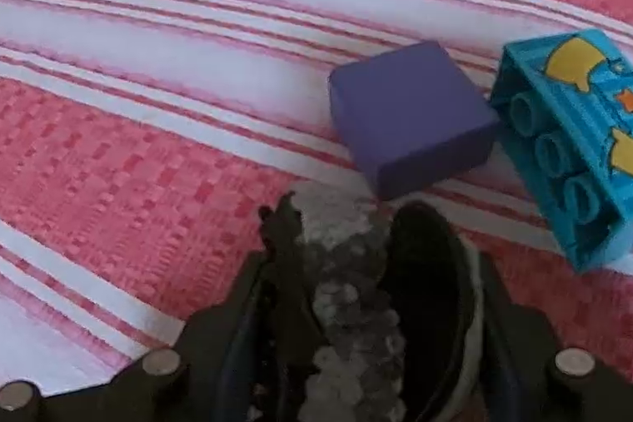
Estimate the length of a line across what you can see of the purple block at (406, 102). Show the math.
Actual size ~ 4.2 cm
Edges: (387, 52), (438, 182)
Size in pixels = sqrt((438 - 387)**2 + (182 - 52)**2) = 140 px
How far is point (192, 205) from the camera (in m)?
0.141
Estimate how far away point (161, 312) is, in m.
0.120
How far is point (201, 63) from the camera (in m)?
0.179
